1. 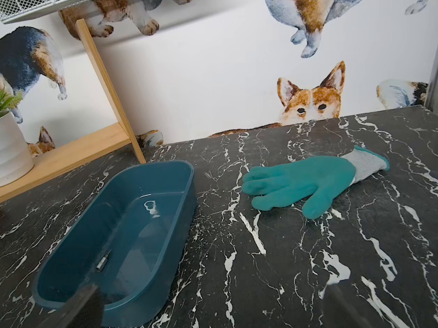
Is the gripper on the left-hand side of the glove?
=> Yes.
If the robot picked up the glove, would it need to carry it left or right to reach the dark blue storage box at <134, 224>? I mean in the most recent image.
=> Left.
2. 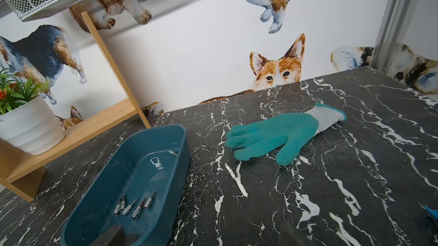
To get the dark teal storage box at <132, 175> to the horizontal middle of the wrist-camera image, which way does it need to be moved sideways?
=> Right.
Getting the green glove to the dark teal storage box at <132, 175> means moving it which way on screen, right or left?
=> Left.
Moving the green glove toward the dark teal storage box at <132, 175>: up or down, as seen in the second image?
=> Down.
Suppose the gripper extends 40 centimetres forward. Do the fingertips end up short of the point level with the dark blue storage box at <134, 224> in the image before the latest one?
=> No.
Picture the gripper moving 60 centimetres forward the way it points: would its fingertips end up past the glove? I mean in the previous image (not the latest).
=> Yes.
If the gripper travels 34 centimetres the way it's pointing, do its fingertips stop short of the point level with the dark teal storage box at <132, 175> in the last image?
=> No.
